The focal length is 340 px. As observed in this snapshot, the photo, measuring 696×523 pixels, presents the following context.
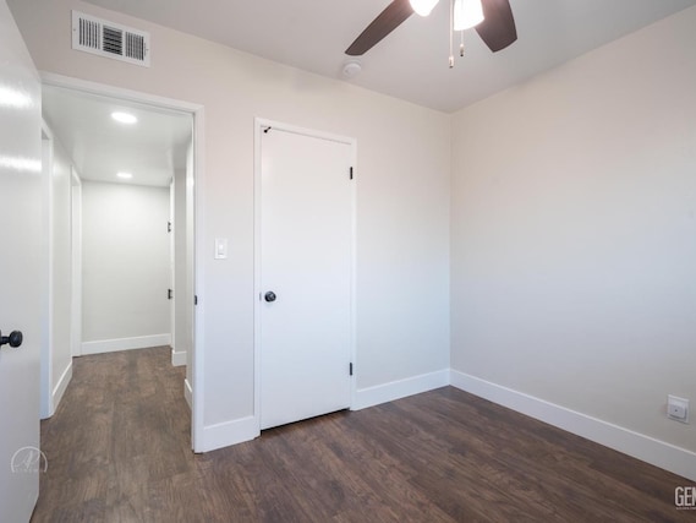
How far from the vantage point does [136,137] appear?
114 inches

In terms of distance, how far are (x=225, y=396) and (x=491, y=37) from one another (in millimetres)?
2517

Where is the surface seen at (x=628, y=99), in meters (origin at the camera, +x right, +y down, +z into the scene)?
(1.77, -1.02, 2.23)

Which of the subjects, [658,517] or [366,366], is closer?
[658,517]

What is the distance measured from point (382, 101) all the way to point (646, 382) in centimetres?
272

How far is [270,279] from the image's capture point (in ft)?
7.82

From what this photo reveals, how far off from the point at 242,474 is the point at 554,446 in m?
2.00

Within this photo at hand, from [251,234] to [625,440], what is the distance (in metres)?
2.76

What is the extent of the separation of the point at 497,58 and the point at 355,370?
8.33ft

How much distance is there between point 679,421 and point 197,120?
3.38 meters

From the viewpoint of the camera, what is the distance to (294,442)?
2257 mm

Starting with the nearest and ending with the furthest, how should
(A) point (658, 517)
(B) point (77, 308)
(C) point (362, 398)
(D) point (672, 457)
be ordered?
(A) point (658, 517) → (D) point (672, 457) → (C) point (362, 398) → (B) point (77, 308)

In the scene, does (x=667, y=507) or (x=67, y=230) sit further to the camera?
(x=67, y=230)

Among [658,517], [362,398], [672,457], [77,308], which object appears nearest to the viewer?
[658,517]

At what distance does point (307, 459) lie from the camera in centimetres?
206

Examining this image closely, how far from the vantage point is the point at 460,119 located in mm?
3268

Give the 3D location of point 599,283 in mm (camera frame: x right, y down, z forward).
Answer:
(1692, 149, 2363)

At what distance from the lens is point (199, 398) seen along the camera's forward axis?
2.10m

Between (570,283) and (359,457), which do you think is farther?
(570,283)

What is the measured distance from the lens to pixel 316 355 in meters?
2.58

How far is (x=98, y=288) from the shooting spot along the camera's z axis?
4.37 m

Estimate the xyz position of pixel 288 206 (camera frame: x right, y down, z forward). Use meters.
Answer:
(-0.44, -0.40, 2.44)

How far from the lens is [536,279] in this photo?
271 cm
